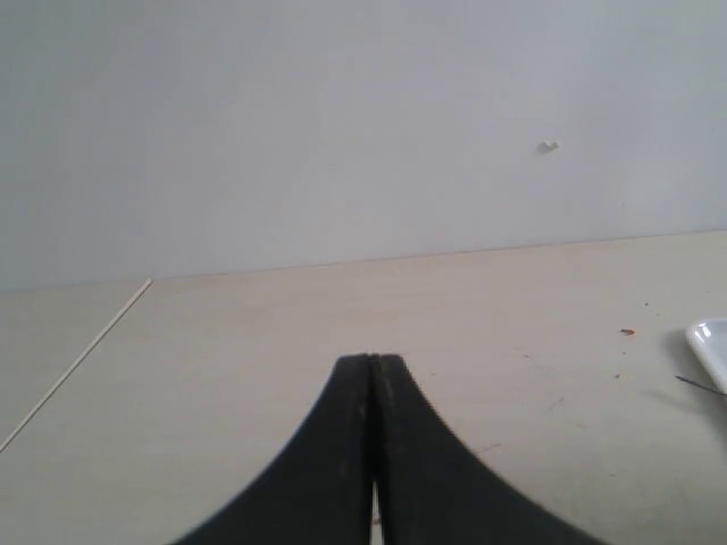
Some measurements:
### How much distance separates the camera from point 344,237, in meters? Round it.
Looks like 0.70 meters.

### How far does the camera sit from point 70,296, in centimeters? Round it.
73 centimeters.

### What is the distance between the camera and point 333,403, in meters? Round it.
Around 0.09 meters.

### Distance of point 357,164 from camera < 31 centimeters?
no

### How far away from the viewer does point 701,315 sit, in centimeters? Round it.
Looks like 52 centimeters.

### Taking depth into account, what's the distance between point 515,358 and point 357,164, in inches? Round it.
It's about 11 inches.

